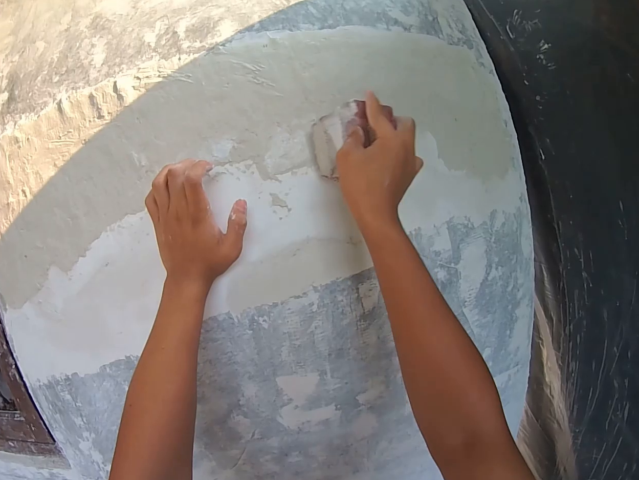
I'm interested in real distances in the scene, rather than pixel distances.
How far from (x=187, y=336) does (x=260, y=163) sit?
215mm

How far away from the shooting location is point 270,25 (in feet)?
1.156

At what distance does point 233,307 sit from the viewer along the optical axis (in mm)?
369

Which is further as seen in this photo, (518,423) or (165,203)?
(518,423)

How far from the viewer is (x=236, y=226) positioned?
0.314 m

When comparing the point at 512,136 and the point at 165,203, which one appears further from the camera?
the point at 512,136

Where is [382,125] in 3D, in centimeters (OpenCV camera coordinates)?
(6.6, -11.5, 29.8)

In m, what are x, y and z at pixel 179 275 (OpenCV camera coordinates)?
(-0.147, 0.037, 0.308)

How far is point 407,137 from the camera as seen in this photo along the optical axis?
305mm

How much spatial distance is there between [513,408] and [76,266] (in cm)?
79.9

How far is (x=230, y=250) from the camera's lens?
0.315 m

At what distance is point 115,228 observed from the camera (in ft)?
1.081

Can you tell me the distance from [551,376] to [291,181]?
0.781m

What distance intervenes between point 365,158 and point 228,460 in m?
0.452

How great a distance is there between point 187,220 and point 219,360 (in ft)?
0.612

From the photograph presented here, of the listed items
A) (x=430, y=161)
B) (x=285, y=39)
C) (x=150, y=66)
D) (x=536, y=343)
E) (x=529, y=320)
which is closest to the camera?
(x=150, y=66)

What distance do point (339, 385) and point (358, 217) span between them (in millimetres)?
248

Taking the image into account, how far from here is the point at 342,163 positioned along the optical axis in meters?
0.294

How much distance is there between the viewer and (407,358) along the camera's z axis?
0.866ft

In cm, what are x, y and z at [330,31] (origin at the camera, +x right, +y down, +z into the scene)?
(2.4, -29.0, 37.0)

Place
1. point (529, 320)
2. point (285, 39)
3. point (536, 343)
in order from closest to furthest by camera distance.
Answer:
point (285, 39), point (529, 320), point (536, 343)

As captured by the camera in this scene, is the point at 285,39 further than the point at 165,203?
Yes

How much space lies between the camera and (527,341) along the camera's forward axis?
0.483m
